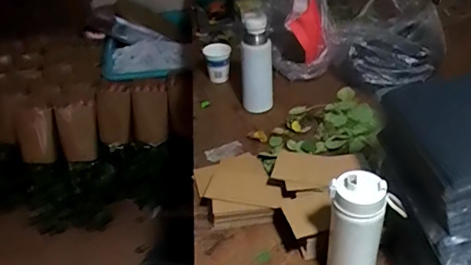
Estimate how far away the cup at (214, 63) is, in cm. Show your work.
Endpoints: (216, 42), (216, 83)
Real span ≈ 11.1 cm
Apparent span = 83 − 42 = 41 px
Focal length ≈ 460 px
Distance = focal length × real span ÷ apparent span = 460 × 11.1 ÷ 41 = 124.5 cm
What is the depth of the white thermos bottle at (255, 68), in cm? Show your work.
Endpoints: (255, 12), (258, 113)
Real span ≈ 23.7 cm
Apparent span = √((258 − 255)² + (113 − 12)²) = 101 px
Distance = focal length × real span ÷ apparent span = 460 × 23.7 ÷ 101 = 107.9 cm
